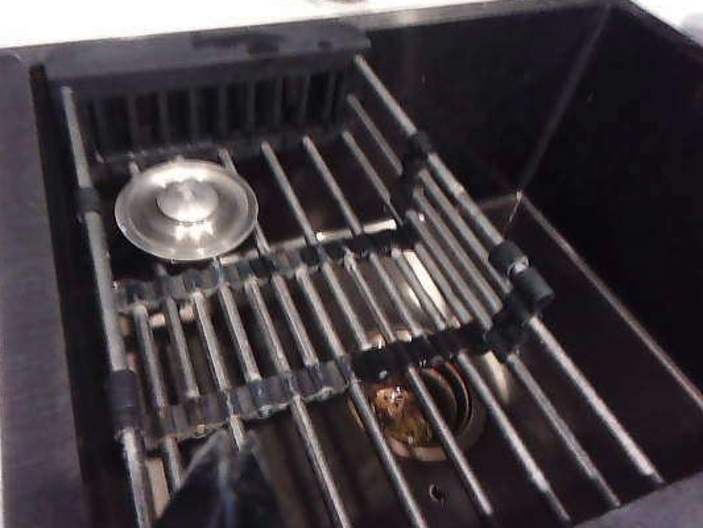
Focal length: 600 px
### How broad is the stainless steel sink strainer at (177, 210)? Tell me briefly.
To grasp the stainless steel sink strainer at (177, 210), the gripper must open about 86 millimetres.

